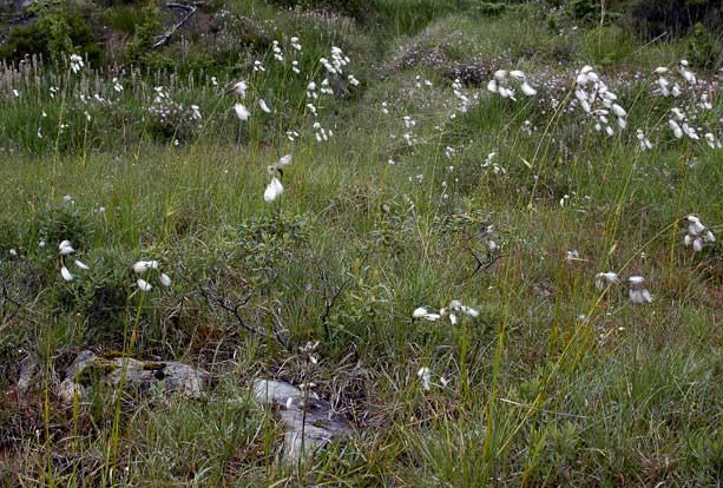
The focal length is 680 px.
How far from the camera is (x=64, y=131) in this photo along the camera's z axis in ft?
22.0

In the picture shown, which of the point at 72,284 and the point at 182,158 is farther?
the point at 182,158

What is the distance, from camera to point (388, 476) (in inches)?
89.1

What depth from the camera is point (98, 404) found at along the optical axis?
2527 millimetres

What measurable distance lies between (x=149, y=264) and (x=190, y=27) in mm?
8865

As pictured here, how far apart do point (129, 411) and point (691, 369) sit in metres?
2.16

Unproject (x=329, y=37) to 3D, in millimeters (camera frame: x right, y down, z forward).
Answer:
(-512, -3270, 10751)

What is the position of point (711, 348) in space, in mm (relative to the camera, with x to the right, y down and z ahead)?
(1448, 432, 2909)

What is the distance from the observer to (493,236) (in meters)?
3.20

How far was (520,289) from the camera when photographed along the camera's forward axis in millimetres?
3404

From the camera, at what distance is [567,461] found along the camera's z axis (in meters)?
2.30

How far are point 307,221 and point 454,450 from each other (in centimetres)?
156

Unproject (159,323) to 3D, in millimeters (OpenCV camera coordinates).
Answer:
(-925, 364, 3096)

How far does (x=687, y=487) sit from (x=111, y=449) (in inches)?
72.8

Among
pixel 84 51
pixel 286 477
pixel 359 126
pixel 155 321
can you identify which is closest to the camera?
pixel 286 477

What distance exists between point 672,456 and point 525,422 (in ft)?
1.59

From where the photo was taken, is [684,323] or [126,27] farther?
[126,27]

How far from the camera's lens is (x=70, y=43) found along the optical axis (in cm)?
803

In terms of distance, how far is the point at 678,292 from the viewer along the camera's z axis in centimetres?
373

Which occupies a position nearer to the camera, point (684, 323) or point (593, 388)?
point (593, 388)

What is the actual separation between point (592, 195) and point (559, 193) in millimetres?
469

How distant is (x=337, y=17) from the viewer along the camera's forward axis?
1173cm

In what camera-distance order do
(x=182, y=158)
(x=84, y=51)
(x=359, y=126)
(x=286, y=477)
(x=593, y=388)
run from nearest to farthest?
(x=286, y=477) → (x=593, y=388) → (x=182, y=158) → (x=359, y=126) → (x=84, y=51)
